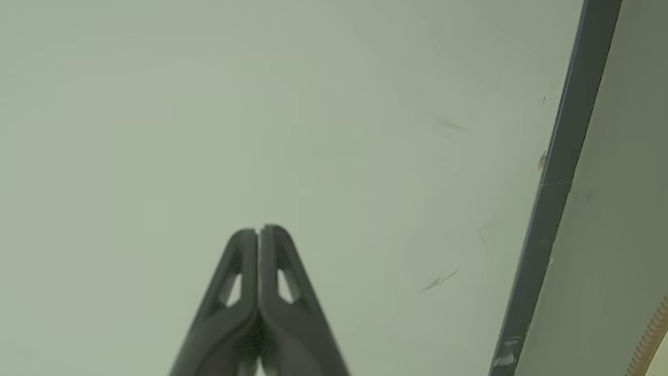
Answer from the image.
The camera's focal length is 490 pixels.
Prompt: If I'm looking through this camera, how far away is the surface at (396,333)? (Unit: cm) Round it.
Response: It's roughly 80 centimeters from the lens.

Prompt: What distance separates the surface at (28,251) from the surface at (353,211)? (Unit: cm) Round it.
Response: approx 41 centimeters

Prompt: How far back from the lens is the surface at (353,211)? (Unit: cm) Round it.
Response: Approximately 66 centimeters.

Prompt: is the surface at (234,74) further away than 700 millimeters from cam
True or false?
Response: false

